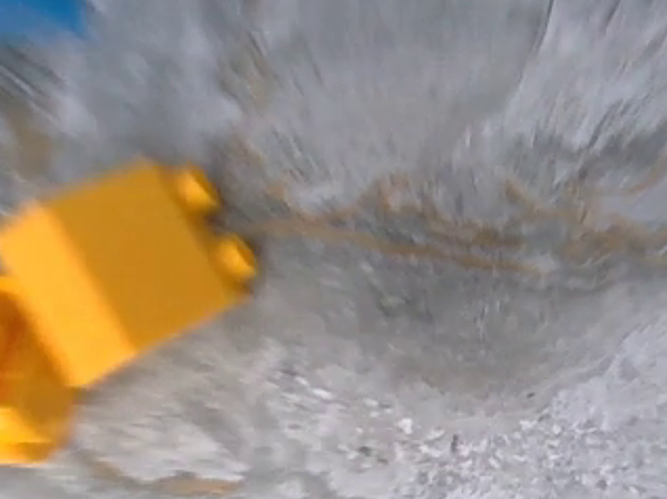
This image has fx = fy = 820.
If a pan meant to centre the orange lego at [118, 265] went the right way but far too far, which edge of the view would the orange lego at [118, 265] drift toward, left or right?
A. left B. right
B. right
Where should a robot be, left or right of the orange lego at [118, 265], to pull it away from the side edge of the picture it's nearest?
A. right B. left
A. right
